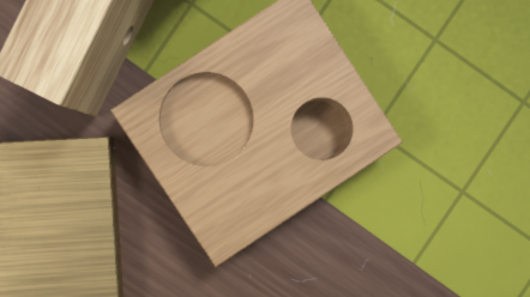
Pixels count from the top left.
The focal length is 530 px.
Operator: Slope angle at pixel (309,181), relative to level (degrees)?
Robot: 0
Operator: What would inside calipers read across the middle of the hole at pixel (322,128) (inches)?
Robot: 1
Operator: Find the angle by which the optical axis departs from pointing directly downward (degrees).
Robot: 5
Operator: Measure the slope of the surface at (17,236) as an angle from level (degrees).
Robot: 0
